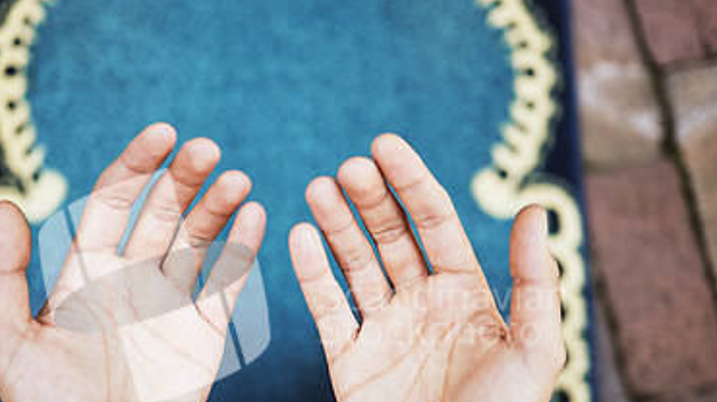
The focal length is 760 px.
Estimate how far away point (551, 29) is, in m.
0.638
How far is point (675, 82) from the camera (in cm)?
68.0
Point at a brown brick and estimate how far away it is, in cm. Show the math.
Location: (656, 281)
Opposite edges: (625, 171), (685, 387)
Span in the image = sqrt((685 - 625)^2 + (387 - 171)^2) = 224 px
Physical span: about 19.5 cm
Depth = focal length * physical span / span in the image = 760 * 19.5 / 224 = 66.2 cm
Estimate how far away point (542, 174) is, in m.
0.623
